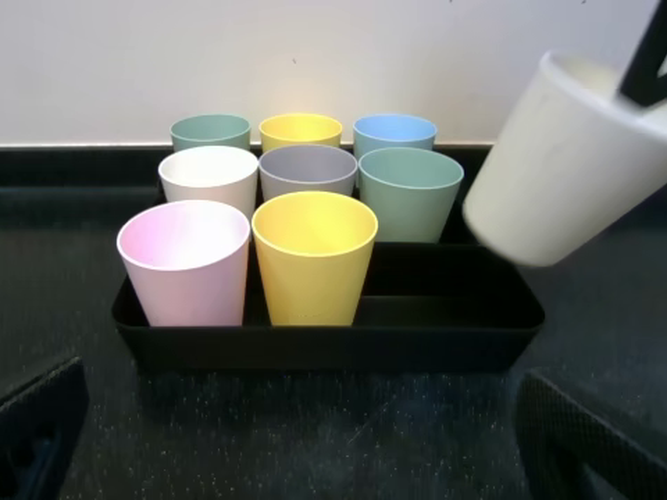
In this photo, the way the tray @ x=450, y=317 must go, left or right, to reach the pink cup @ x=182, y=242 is left.
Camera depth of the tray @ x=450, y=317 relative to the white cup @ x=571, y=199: farther.
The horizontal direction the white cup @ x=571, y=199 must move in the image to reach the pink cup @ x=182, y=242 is left.
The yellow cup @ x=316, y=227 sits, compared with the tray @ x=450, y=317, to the left in the photo.
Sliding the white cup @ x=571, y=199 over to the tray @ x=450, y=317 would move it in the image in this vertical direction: down.
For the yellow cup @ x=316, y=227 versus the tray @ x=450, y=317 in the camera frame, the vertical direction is up.
